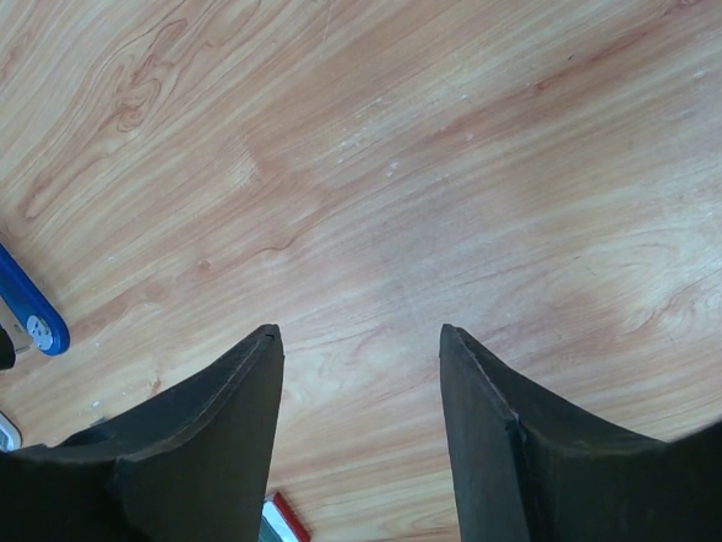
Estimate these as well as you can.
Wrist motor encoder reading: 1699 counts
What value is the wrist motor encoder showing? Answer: 1699 counts
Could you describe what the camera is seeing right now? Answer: The camera looks down at a light wood-grain surface that is mostly empty. Two dark gripper fingers reach in from the bottom, and a few partly visible objects sit near the left and bottom edges.
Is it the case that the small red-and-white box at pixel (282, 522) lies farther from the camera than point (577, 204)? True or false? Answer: true
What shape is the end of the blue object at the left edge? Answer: Rounded
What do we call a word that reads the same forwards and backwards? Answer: A word that reads the same in both directions is called a palindrome.
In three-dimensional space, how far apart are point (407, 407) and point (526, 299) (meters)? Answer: 0.088
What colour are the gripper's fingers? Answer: Black
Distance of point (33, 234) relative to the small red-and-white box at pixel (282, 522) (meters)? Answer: 0.269
